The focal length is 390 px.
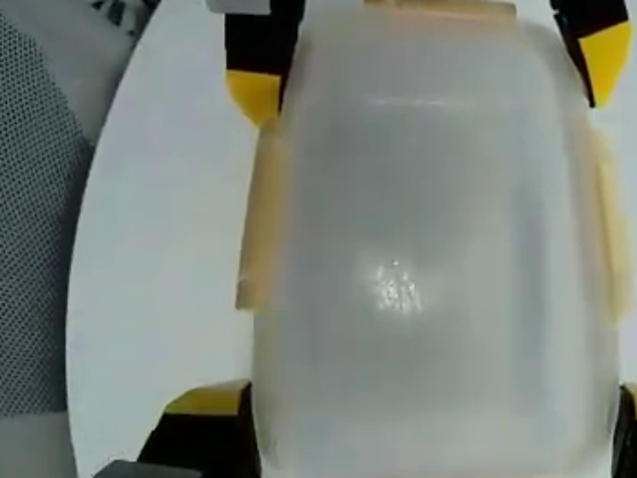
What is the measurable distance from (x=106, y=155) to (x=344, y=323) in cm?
19.1

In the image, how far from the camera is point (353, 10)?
8.81 inches

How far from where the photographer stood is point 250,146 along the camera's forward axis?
20.7cm

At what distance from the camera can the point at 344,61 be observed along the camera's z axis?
0.599 feet

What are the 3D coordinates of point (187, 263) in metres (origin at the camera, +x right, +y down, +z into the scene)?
(-0.070, 0.013, 0.197)

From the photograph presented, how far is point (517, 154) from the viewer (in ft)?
0.521

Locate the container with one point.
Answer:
(422, 267)

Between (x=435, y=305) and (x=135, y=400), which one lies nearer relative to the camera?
(x=435, y=305)

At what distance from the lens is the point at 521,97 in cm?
16.3

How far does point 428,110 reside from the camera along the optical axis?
173 millimetres

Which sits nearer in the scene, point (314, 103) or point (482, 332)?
point (482, 332)

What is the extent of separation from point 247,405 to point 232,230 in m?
0.109

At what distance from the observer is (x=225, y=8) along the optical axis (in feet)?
0.350

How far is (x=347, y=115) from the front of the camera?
17.8 centimetres

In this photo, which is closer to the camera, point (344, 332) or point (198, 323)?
point (344, 332)

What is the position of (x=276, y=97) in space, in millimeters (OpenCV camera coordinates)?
(-17, -51, 135)

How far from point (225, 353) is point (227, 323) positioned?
0.047 feet

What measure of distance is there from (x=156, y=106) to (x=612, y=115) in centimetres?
29.0
